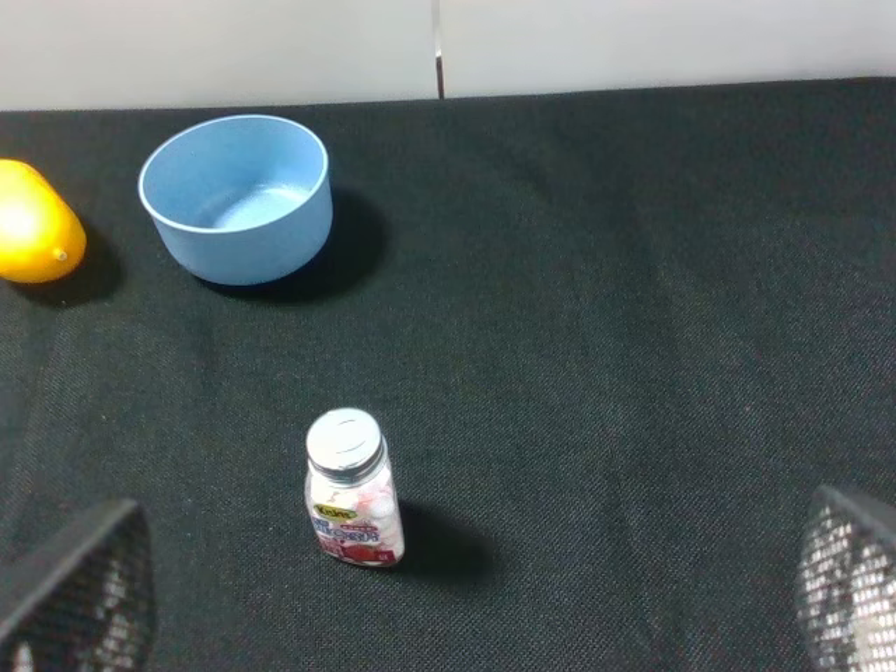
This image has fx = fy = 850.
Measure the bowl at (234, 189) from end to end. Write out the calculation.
Real size ≈ 10.5 cm
Edge pixels: (145, 207), (330, 193)
Size in the image = √((330 − 145)² + (207 − 193)²) = 186 px
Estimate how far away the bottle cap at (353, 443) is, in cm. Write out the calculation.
Real size ≈ 3.0 cm
Edge pixels: (308, 455), (381, 436)
Size in the image = √((381 − 308)² + (455 − 436)²) = 75 px
Depth = focal length × real size ÷ size in the image = 850 × 3.0 ÷ 75 = 34.0 cm
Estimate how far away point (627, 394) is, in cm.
46.2
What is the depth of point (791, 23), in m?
0.622
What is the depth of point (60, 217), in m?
0.513
